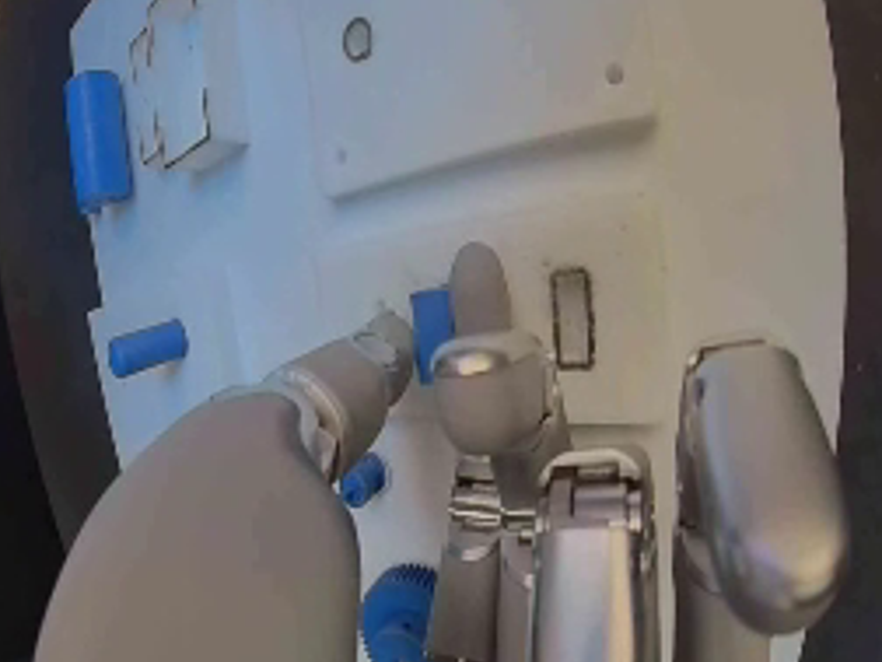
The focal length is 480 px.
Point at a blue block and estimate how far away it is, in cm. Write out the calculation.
Position in the image: (99, 155)
Edge pixels: (90, 70), (106, 206)
Size in the image = √((106 - 90)² + (206 - 70)²) = 137 px
Real size ≈ 6.7 cm
Depth = focal length × real size / size in the image = 480 × 6.7 / 137 = 23.5 cm
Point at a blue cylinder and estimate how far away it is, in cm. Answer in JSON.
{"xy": [152, 348], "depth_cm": 21.3}
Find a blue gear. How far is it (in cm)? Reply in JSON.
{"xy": [397, 611], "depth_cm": 19.1}
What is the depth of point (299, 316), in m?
0.20
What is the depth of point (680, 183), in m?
0.12
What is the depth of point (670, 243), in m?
0.12
